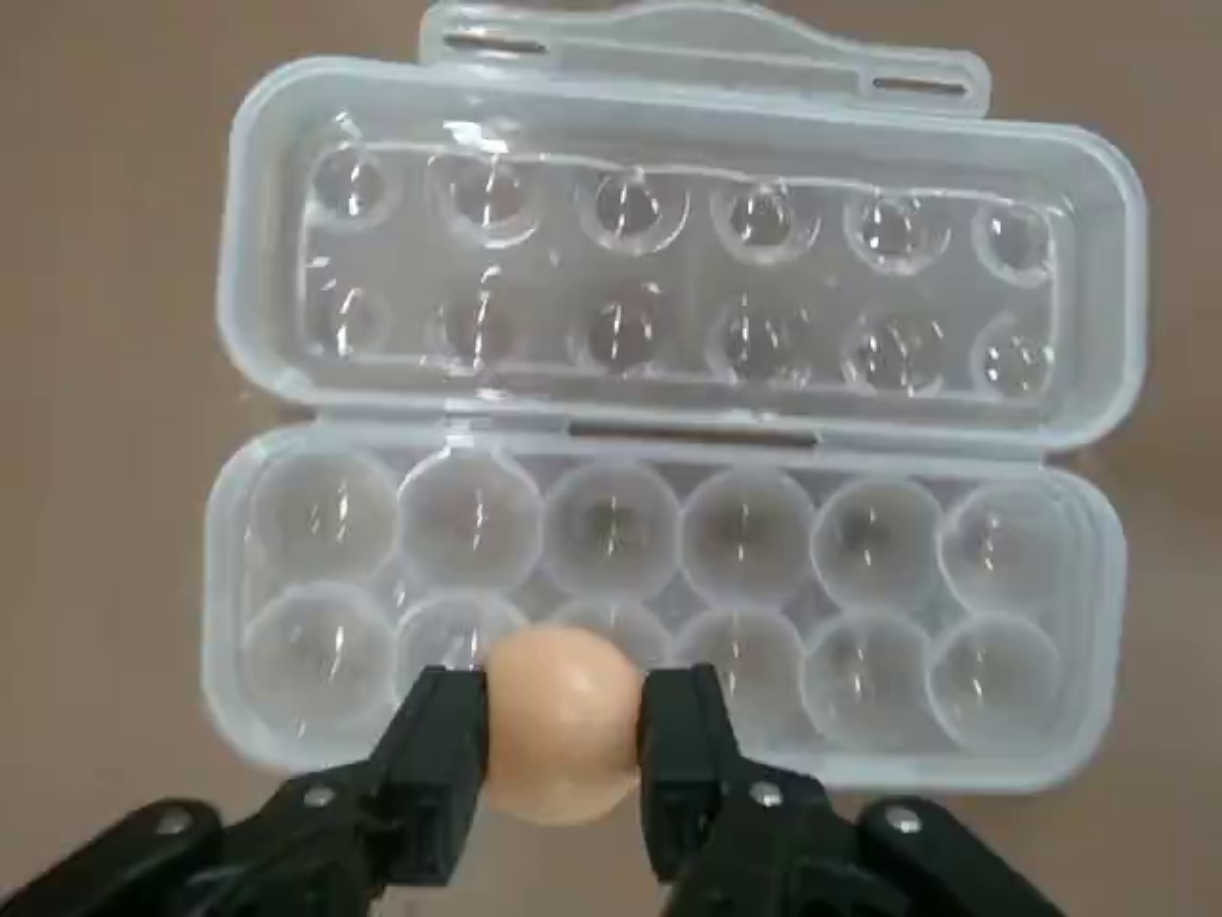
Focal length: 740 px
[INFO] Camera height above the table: 0.267 meters
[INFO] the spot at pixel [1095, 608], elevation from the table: 0.033 meters
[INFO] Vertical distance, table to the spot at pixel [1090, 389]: 0.025 meters
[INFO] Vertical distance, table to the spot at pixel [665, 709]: 0.147 meters
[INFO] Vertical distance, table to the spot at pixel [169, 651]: 0.000 meters
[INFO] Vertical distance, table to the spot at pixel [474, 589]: 0.018 meters
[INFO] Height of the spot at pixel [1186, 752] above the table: 0.000 meters
